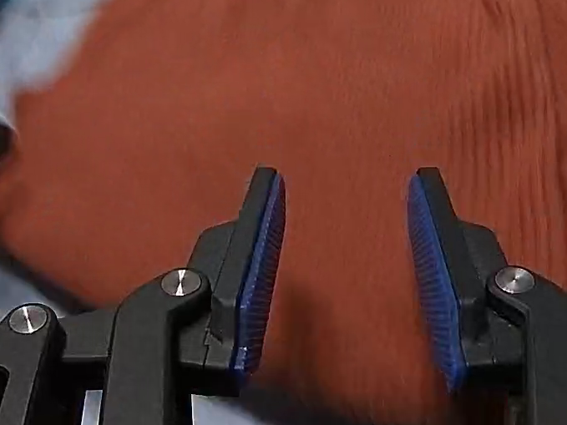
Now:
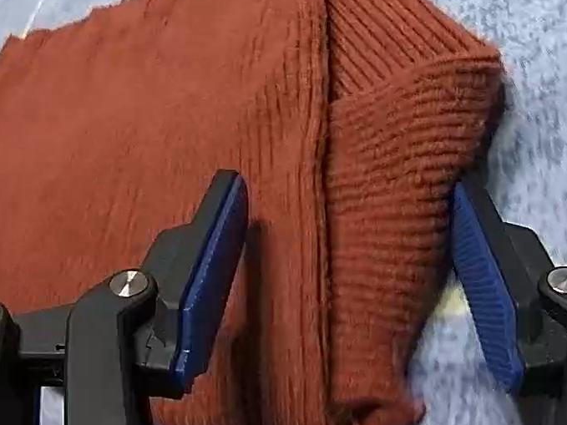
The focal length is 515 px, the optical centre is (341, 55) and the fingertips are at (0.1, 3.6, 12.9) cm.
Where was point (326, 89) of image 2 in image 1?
[552, 97]
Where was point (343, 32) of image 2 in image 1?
[557, 43]
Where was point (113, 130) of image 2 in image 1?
[270, 103]
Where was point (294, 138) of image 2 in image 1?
[530, 140]
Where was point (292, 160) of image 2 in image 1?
[530, 161]
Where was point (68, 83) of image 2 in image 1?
[201, 46]
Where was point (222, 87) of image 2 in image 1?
[424, 78]
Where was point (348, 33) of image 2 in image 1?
[562, 46]
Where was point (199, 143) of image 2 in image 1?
[397, 131]
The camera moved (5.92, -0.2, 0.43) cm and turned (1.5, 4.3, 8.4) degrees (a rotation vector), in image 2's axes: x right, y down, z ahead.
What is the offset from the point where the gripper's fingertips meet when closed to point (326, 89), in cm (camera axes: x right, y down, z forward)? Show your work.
Match in image 1: (552, 97)
Lens distortion: too large to triangulate
Depth ~ 14.1 cm
Right of the camera = (x - centre x) * depth / focal length = (326 - 341) * 14.1 / 515 = -0.4 cm
Down from the camera = (y - centre y) * depth / focal length = (89 - 55) * 14.1 / 515 = 0.9 cm
From the fingertips = (right, down, depth) - fingertips = (-0.4, 0.9, 14.1) - (0.1, 3.6, 12.9) = (-0.5, -2.7, 1.2) cm
Between the fingers? no
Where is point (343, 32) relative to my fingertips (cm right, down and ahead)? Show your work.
Match in image 1: (557, 43)
Lens distortion: too large to triangulate
Depth ~ 15.5 cm
Right of the camera = (x - centre x) * depth / focal length = (343 - 341) * 15.5 / 515 = 0.1 cm
Down from the camera = (y - centre y) * depth / focal length = (32 - 55) * 15.5 / 515 = -0.7 cm
From the fingertips = (right, down, depth) - fingertips = (0.1, -0.7, 15.5) - (0.1, 3.6, 12.9) = (0.0, -4.3, 2.6) cm
Between the fingers? no
